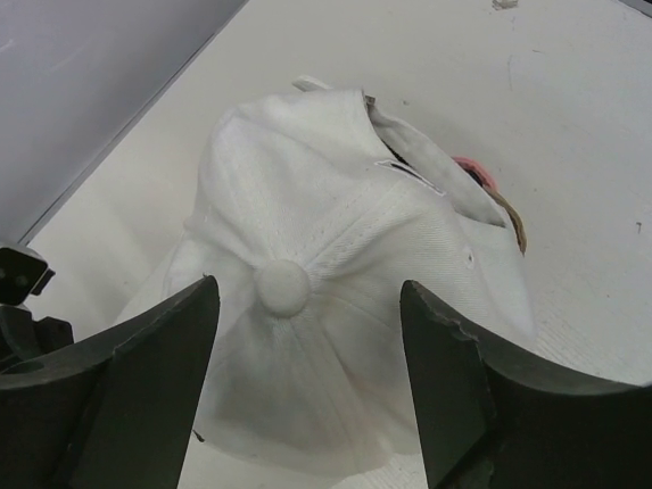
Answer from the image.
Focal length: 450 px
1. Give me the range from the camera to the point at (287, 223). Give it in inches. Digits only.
6.6
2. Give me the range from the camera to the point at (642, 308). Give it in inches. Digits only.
14.5
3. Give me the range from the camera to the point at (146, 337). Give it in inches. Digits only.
3.7
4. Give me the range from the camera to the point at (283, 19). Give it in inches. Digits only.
21.7
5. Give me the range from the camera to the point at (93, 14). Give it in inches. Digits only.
19.8
